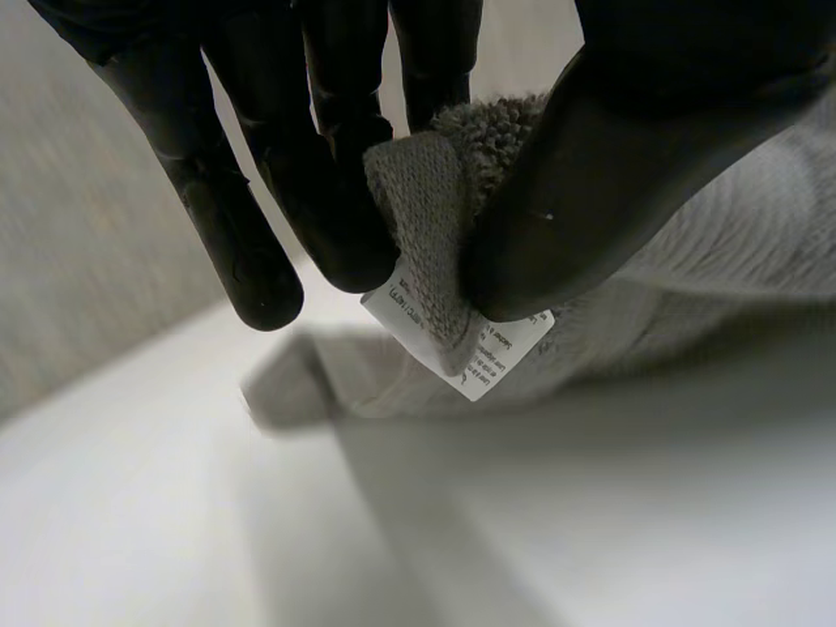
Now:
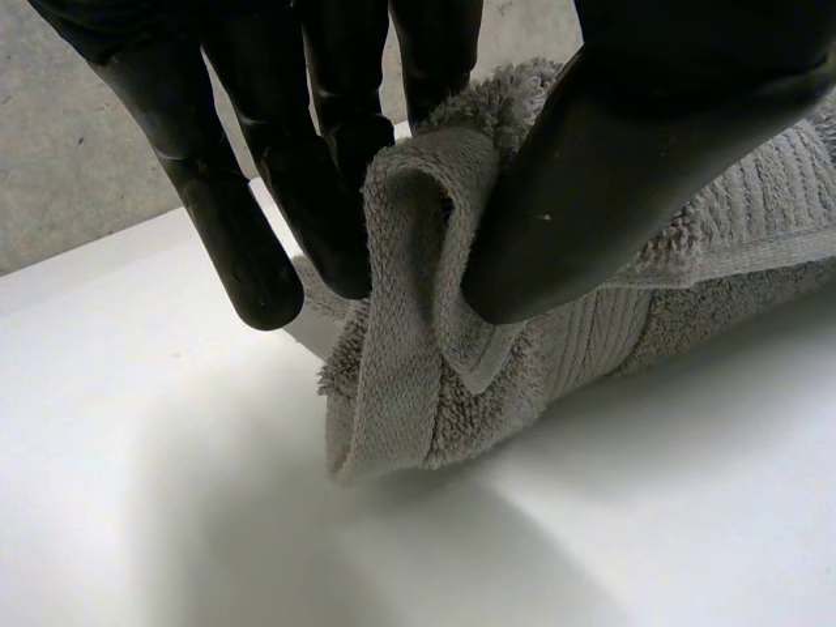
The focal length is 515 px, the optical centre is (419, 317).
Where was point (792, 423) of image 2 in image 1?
out of view
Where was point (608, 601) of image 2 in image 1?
out of view
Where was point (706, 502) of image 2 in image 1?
out of view
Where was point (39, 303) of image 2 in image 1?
[196, 372]
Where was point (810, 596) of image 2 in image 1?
out of view
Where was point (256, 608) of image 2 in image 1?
out of view
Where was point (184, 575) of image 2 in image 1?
out of view
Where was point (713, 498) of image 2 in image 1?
out of view
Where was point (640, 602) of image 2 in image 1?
out of view
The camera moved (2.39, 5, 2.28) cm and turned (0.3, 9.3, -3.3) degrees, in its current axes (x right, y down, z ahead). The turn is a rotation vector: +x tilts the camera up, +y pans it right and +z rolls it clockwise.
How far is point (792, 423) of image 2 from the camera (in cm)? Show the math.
In image 1: out of view, so can't triangulate
Estimated depth ≈ 15.8 cm
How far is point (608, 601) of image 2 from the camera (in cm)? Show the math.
In image 1: out of view, so can't triangulate
Estimated depth ≈ 12.6 cm
